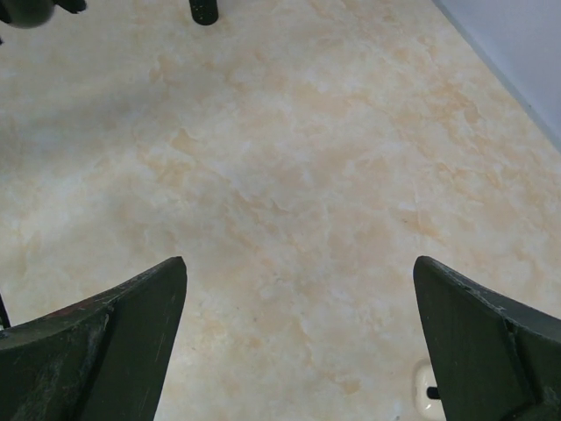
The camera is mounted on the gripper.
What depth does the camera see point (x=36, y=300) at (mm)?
Roughly 419 mm
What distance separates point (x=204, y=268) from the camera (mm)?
Roughly 436 mm
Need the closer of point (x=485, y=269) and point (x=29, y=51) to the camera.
Point (x=485, y=269)
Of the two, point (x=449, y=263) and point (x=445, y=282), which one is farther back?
Point (x=449, y=263)
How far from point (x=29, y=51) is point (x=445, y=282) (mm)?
Roughly 618 mm
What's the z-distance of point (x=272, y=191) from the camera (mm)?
Roughly 472 mm
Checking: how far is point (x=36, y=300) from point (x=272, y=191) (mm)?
Roughly 280 mm
